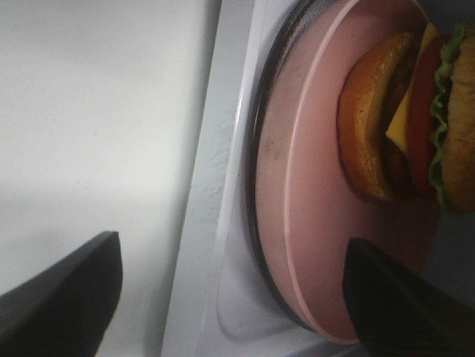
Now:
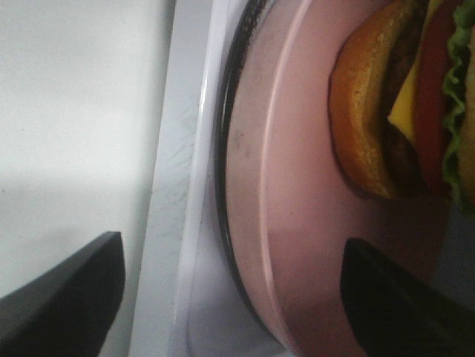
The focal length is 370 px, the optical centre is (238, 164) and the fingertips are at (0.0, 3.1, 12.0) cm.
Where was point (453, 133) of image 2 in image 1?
[438, 147]
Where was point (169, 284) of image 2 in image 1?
[204, 260]
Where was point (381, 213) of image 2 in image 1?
[379, 213]
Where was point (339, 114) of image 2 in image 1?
[346, 128]
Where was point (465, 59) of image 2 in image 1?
[448, 88]
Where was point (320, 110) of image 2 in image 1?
[331, 126]
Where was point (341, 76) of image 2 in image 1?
[348, 98]
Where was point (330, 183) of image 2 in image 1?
[336, 187]
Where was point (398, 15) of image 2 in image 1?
[397, 48]
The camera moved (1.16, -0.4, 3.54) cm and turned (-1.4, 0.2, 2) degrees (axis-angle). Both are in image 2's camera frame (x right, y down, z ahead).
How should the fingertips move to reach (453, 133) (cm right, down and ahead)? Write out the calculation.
In image 1: (438, 147)
Lens distortion: small
Corrected for the turn = (438, 147) rotated by (1.4, -0.2, -2) degrees = (436, 131)
Disparity in x = 436 - 453 = -17 px
Pixels from centre = 436 - 238 = 198 px
Depth = (focal length × move right - pixels from centre × move ahead) / disparity = (370 × 1.16 - 198 × 3.54) / (-17) = (429.2 - 700.92) / (-17) = -271.72 / (-17) = 16.0 cm
Right of the camera = (x - centre x) × depth / focal length = (453 - 238) × 16.0 / 370 = 9.3 cm
Down from the camera = (y - centre y) × depth / focal length = (133 - 164) × 16.0 / 370 = -1.3 cm
Offset = (right, down, depth) - fingertips = (9.3, -1.3, 16.0) - (0.0, 3.1, 12.0) = (9.3, -4.4, 4.0) cm
Between the fingers? no
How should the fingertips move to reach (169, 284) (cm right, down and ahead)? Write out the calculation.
In image 1: (204, 260)
Lens distortion: small
Corrected for the turn = (204, 260) rotated by (1.4, -0.2, -2) degrees = (206, 252)
Disparity in x = 206 - 169 = 37 px
Pixels from centre = 206 - 238 = -32 px
Depth = (focal length × move right - pixels from centre × move ahead) / disparity = (370 × 1.16 - (-32) × 3.54) / 37 = (429.2 - (-113.28)) / 37 = 542.48 / 37 = 14.7 cm
Right of the camera = (x - centre x) × depth / focal length = (169 - 238) × 14.7 / 370 = -2.7 cm
Down from the camera = (y - centre y) × depth / focal length = (284 - 164) × 14.7 / 370 = 4.8 cm
Offset = (right, down, depth) - fingertips = (-2.7, 4.8, 14.7) - (0.0, 3.1, 12.0) = (-2.7, 1.7, 2.7) cm
Between the fingers? no
